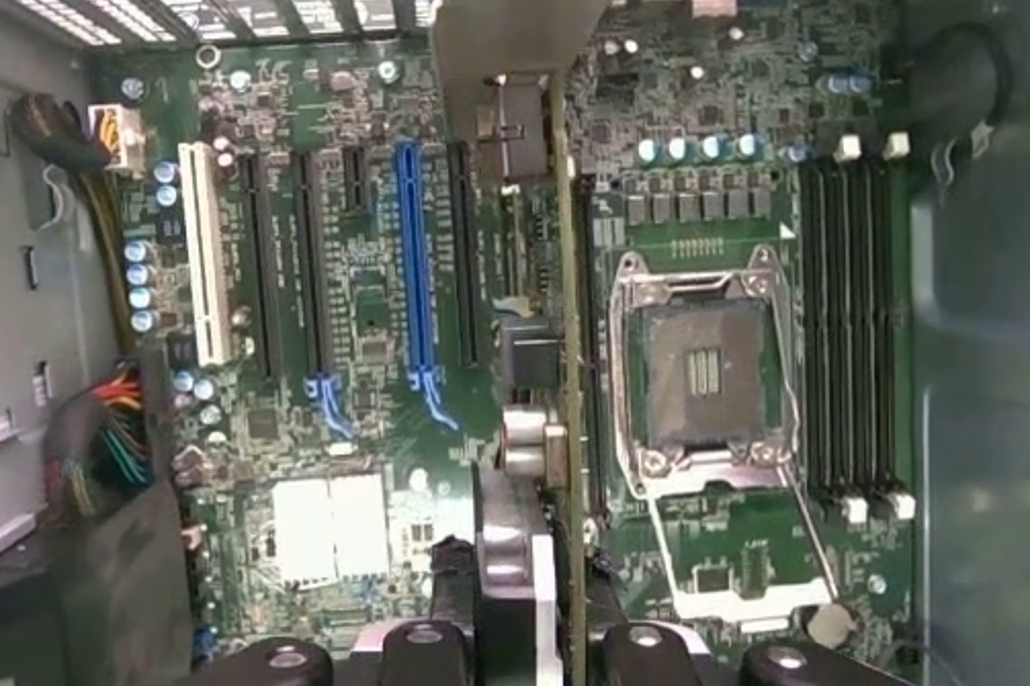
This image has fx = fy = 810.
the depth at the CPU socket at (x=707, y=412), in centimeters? 33.5 centimeters
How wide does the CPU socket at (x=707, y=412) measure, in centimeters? 7.4 centimeters
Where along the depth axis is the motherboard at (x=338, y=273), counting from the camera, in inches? 12.8 inches
